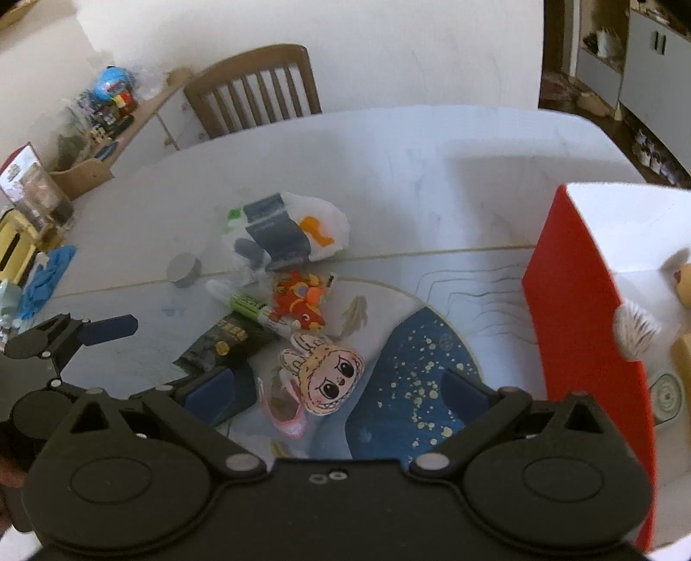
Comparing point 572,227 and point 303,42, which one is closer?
point 572,227

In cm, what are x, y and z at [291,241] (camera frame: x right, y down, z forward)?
(-3.9, -4.7, 26.8)

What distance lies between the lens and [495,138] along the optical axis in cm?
33.4

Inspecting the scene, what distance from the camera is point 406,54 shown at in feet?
2.686

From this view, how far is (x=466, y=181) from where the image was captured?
0.305 m

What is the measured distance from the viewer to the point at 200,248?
332 mm

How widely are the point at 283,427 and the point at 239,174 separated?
330mm

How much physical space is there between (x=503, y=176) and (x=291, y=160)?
256mm

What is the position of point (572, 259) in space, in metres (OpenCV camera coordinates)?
(0.132, -0.022, 0.148)

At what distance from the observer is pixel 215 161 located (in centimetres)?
43.4

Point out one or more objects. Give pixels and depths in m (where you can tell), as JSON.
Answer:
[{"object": "red box", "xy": [575, 311], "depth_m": 0.151}, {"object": "wooden chair", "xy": [255, 91], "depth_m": 0.909}, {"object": "black snack packet", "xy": [225, 345], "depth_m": 0.230}, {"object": "grey round tin", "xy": [185, 270], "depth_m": 0.312}, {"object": "white-and-green tube", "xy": [251, 304], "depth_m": 0.261}, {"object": "furry plush", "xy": [639, 328]}]

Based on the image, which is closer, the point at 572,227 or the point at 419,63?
the point at 572,227

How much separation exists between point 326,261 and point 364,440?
155 millimetres

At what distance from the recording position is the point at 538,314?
0.204m

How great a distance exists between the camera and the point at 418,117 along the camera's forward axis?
0.383 m

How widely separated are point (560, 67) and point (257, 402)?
3.096 metres

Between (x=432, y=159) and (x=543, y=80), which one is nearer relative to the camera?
(x=432, y=159)

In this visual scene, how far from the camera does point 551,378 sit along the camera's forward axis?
183 millimetres
